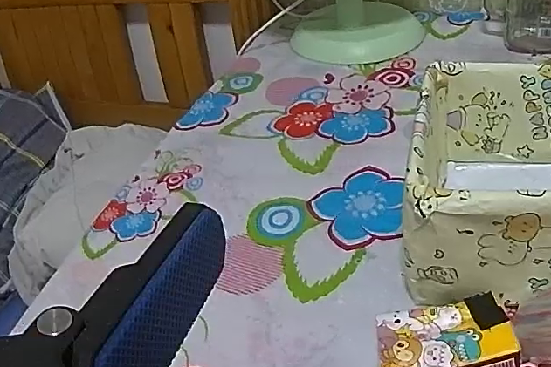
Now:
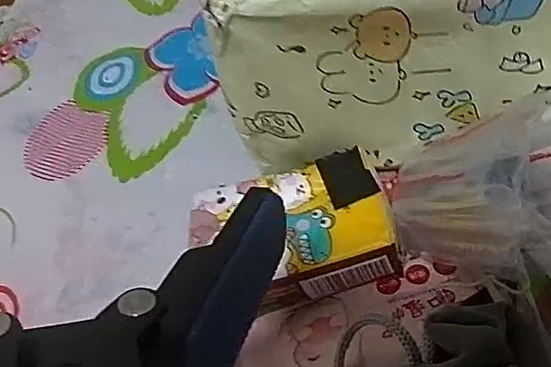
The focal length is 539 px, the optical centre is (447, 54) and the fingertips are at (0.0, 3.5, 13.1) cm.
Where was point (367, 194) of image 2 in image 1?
[501, 321]
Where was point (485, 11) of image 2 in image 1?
out of view
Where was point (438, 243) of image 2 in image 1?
[546, 351]
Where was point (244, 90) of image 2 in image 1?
[426, 253]
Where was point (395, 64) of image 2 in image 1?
[525, 242]
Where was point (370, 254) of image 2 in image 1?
[504, 357]
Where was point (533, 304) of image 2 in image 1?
out of view
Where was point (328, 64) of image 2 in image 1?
[485, 241]
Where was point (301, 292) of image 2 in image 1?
out of view
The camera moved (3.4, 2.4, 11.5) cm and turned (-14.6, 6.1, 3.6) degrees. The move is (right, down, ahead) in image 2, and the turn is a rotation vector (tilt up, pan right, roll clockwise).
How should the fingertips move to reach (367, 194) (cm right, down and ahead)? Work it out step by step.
Same point in image 1: (501, 321)
Lens distortion: too large to triangulate
Estimated depth ≈ 17.9 cm
Right of the camera ≈ -2.7 cm
Down from the camera ≈ 4.8 cm
From the fingertips = (right, down, depth) - fingertips = (-2.7, 4.8, 17.9) - (0.0, 3.5, 13.1) = (-2.7, 1.3, 4.8) cm
Between the fingers? no
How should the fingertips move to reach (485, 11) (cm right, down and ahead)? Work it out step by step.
Same point in image 1: out of view, so can't triangulate
Estimated depth ≈ 17.0 cm
Right of the camera = (x - centre x) · depth / focal length = (485 - 447) · 17.0 / 539 = 1.2 cm
Down from the camera = (y - centre y) · depth / focal length = (11 - 54) · 17.0 / 539 = -1.4 cm
From the fingertips = (right, down, depth) - fingertips = (1.2, -1.4, 17.0) - (0.0, 3.5, 13.1) = (1.2, -4.9, 3.9) cm
Between the fingers? no
